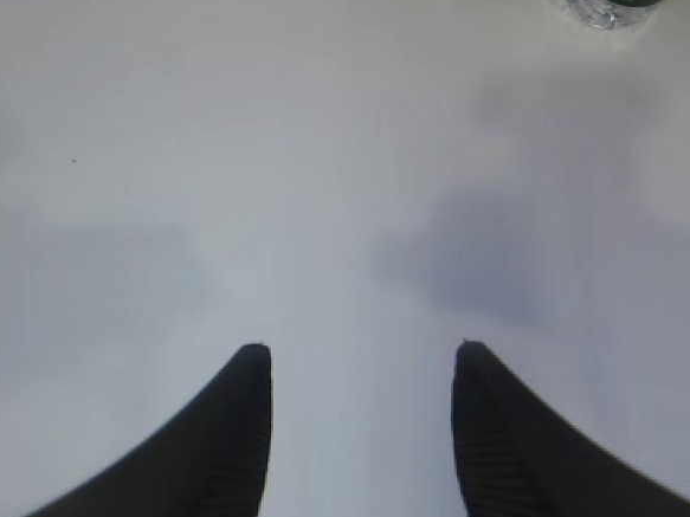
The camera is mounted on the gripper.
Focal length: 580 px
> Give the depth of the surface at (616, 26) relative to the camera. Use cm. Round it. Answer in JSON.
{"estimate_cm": 33}
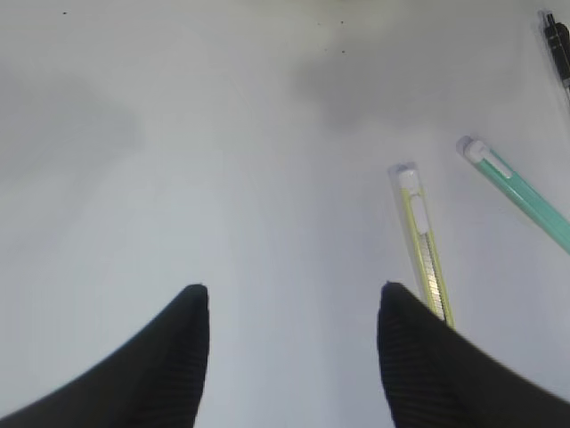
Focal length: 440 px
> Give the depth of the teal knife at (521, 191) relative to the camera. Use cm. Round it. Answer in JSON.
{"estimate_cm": 33}
